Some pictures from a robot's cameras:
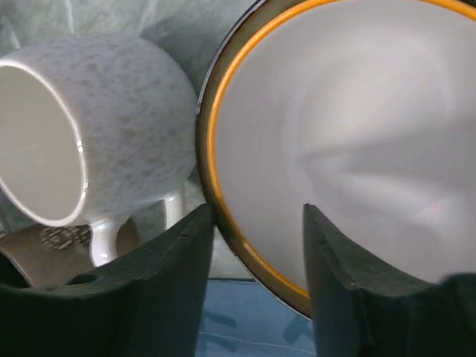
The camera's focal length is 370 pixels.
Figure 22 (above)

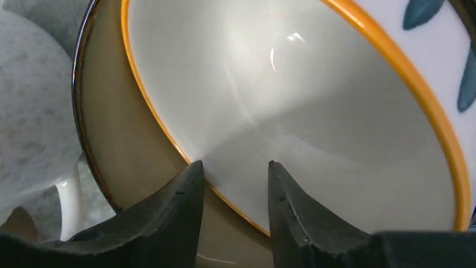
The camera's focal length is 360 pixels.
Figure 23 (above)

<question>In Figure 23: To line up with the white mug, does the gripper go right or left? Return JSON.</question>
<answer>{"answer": "left"}</answer>
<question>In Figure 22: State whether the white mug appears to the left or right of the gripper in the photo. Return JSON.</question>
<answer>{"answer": "left"}</answer>
